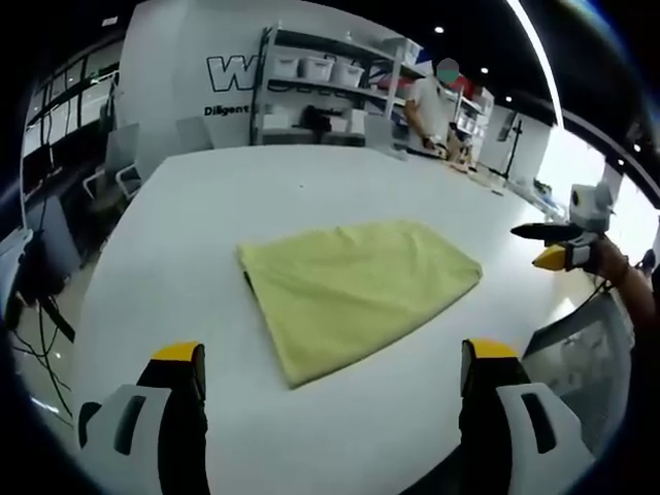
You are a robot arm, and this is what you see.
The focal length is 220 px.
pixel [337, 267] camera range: 315 mm
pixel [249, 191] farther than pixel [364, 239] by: 106 mm
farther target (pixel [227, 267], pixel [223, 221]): Pixel [223, 221]
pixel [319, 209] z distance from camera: 459 mm
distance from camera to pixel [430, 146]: 1371 mm
